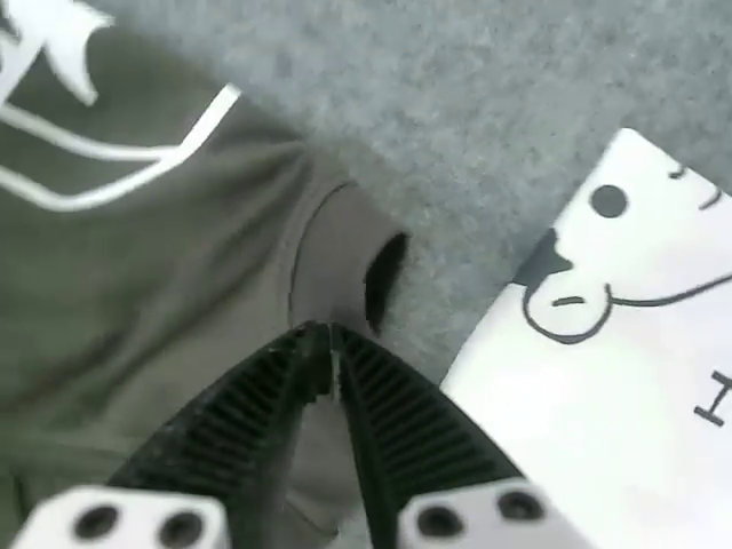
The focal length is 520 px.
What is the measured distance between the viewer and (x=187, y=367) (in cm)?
17.6

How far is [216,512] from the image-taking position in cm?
7.3

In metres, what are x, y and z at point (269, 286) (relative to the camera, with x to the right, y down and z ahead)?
(-0.029, 0.006, 0.169)

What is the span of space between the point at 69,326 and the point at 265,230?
74 mm

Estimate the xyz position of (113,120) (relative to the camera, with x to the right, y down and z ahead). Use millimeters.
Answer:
(-73, -44, 156)

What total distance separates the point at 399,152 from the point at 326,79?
0.104 feet

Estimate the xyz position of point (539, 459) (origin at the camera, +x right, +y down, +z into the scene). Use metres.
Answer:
(0.063, 0.066, 0.182)

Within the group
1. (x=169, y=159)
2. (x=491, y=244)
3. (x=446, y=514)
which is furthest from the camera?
(x=491, y=244)

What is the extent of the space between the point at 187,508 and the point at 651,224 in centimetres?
15.4

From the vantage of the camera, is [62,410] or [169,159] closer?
[169,159]

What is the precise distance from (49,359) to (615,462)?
0.198 metres

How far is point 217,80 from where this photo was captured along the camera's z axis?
0.517ft

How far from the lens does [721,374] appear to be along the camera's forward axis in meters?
0.178

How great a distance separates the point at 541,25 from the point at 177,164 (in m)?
0.117

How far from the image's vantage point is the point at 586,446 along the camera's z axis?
0.595ft

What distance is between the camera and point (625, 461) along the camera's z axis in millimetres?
183

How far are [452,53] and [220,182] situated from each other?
0.265ft

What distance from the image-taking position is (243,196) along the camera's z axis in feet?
0.523

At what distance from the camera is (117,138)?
6.16 inches

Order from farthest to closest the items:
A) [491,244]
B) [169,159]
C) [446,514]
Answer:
1. [491,244]
2. [169,159]
3. [446,514]

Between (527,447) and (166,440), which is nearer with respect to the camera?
(166,440)

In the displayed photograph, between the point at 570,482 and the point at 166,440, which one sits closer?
the point at 166,440

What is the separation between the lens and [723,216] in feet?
0.534
